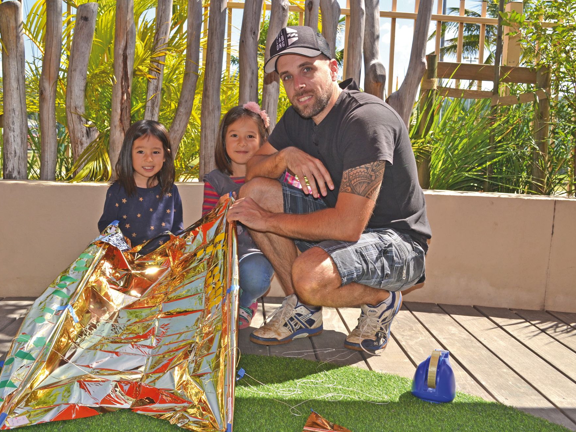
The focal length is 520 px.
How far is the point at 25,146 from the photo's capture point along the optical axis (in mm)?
3066

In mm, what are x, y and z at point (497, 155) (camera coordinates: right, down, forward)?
(1519, -441, 3768)

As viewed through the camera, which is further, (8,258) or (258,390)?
(8,258)

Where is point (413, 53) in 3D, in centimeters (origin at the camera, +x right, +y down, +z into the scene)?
(80, -103, 329)

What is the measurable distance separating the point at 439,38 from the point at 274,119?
2605 millimetres

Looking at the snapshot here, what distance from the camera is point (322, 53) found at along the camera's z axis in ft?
7.22

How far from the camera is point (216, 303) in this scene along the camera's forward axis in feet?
6.08

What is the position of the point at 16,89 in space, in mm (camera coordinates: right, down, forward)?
(-1591, -742, 2995)

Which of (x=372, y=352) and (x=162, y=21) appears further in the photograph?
(x=162, y=21)

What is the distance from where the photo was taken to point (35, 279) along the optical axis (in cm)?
285

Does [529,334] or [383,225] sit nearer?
[383,225]

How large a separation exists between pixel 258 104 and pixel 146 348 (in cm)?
177

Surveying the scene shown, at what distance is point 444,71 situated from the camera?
371cm

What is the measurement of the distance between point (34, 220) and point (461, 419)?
2338 mm

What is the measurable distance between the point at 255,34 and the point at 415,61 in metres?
1.02

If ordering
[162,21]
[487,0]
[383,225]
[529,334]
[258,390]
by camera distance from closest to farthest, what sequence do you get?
[258,390], [383,225], [529,334], [162,21], [487,0]

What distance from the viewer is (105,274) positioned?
6.86 feet

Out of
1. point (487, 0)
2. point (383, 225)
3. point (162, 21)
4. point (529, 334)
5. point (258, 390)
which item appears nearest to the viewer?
point (258, 390)

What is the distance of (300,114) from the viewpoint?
2.25 meters

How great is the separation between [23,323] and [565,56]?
345 centimetres

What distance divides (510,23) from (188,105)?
7.87ft

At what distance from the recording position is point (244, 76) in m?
3.19

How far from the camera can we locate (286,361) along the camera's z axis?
83.8 inches
